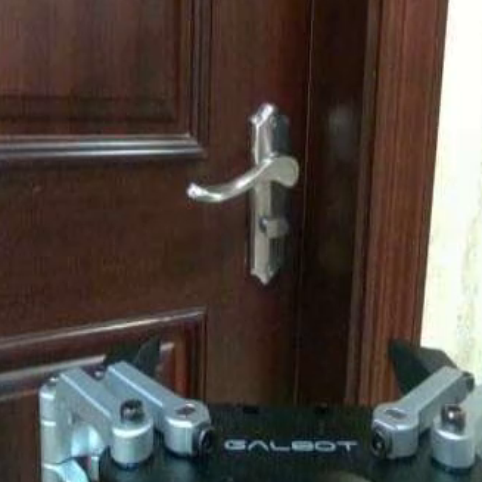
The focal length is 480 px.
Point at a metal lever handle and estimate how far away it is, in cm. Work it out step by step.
Pixel: (279, 170)
Opposite edges: (187, 192), (298, 167)
Span in pixels = √((298 − 187)² + (192 − 167)²) = 114 px
Actual span ≈ 12.0 cm
Distance from the camera = focal length × actual span / span in pixels = 480 × 12.0 / 114 = 50.5 cm
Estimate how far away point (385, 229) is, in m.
0.48
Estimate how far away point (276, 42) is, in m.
0.54
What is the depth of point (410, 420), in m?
0.14
